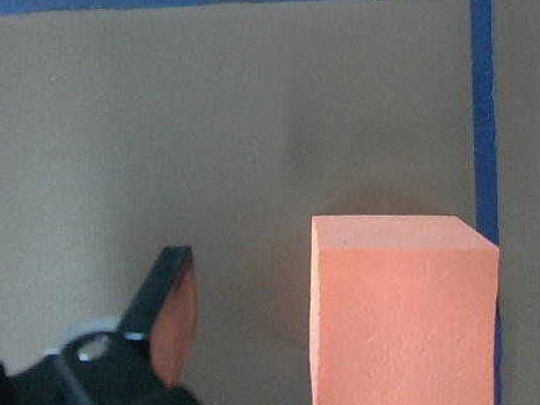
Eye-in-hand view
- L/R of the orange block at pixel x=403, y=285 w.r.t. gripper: Right
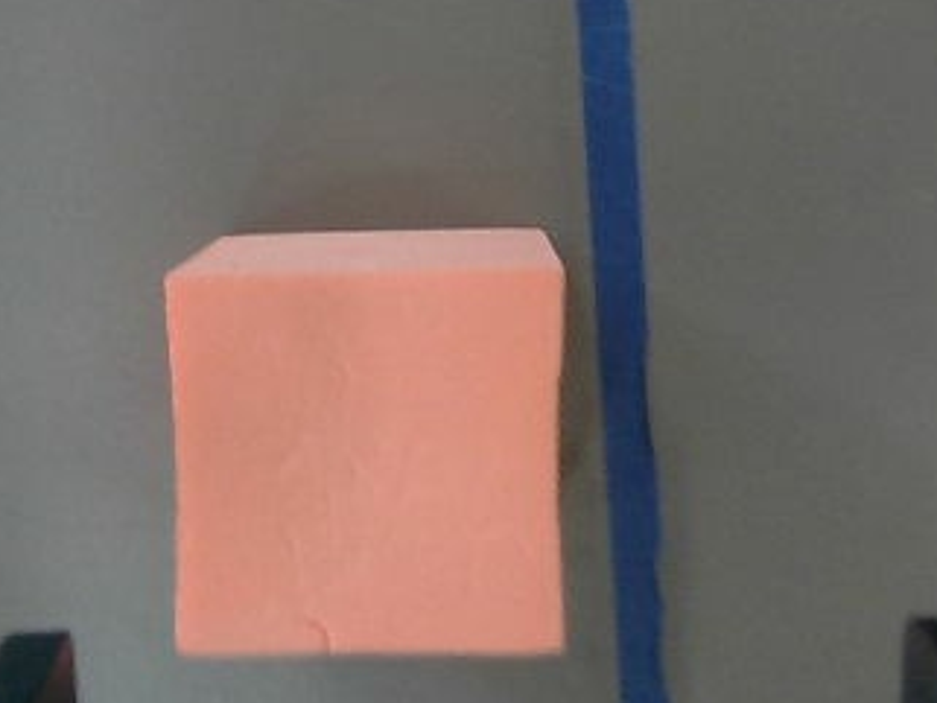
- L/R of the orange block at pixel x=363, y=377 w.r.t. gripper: Left
